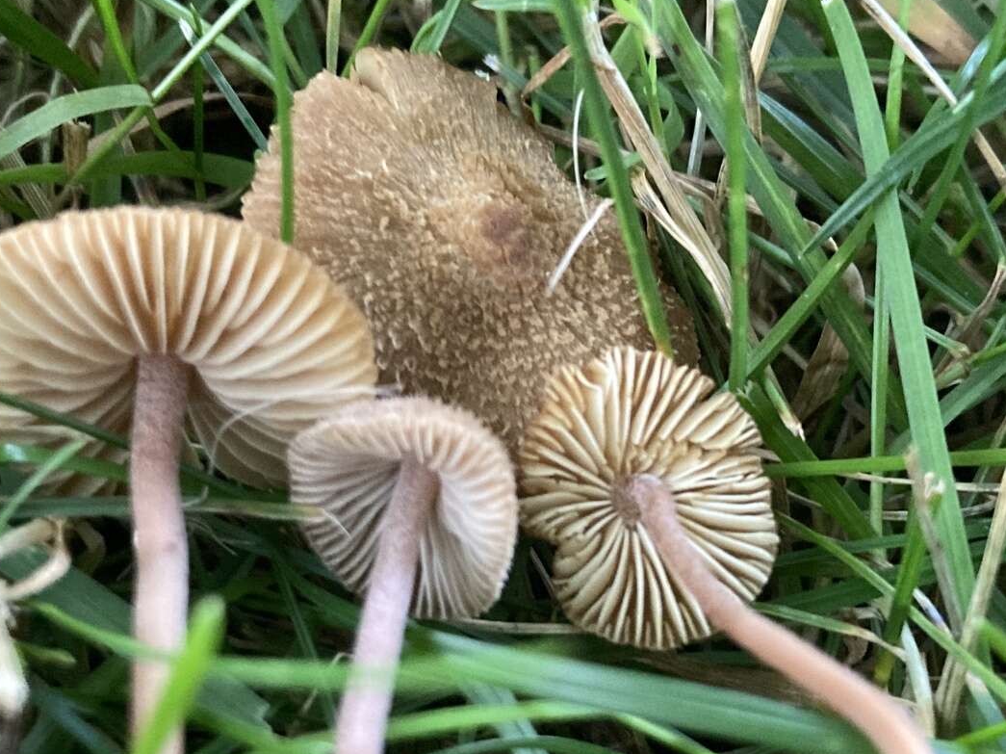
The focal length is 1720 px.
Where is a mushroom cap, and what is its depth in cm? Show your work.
Location: (450, 235)
Edge pixels: (304, 89), (580, 361)
Apparent span = sqrt((580 - 304)^2 + (361 - 89)^2) = 388 px
True span ≈ 3.3 cm
Depth = focal length * true span / apparent span = 1720 * 3.3 / 388 = 14.6 cm
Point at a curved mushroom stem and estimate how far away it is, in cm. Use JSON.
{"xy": [884, 738], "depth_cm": 11.9}
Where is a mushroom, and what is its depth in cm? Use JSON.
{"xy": [696, 574], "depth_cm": 13.3}
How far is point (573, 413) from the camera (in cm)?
13.6
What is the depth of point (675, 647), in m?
0.144
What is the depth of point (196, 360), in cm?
13.2
